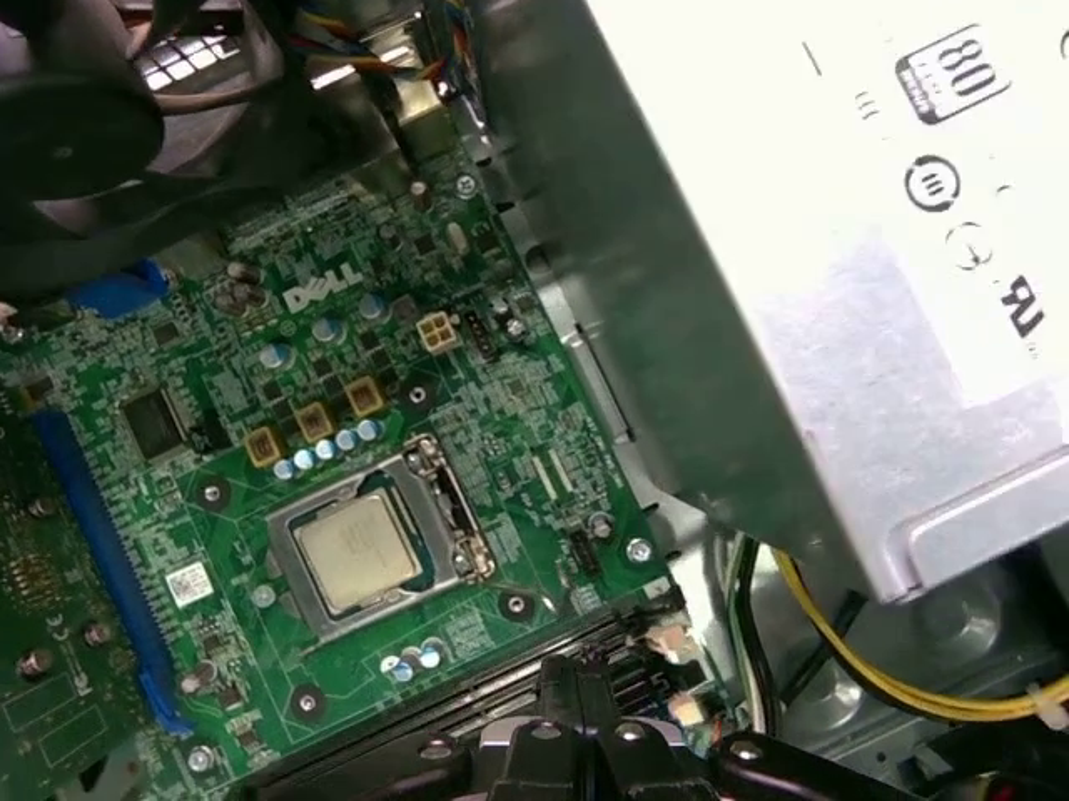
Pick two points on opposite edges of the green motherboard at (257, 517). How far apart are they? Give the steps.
True size ≈ 15.4 cm
Edge pixels: (158, 303), (353, 724)
Apparent size = √((353 - 158)² + (724 - 303)²) = 464 px
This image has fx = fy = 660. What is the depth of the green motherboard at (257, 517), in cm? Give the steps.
Distance = focal length · true size / apparent size = 660 · 15.4 / 464 = 21.9 cm
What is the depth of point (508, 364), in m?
0.218
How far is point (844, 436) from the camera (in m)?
0.074
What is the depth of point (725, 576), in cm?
22.0
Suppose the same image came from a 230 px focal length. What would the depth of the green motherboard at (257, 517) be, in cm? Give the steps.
Distance = focal length · true size / apparent size = 230 · 15.4 / 464 = 7.6 cm
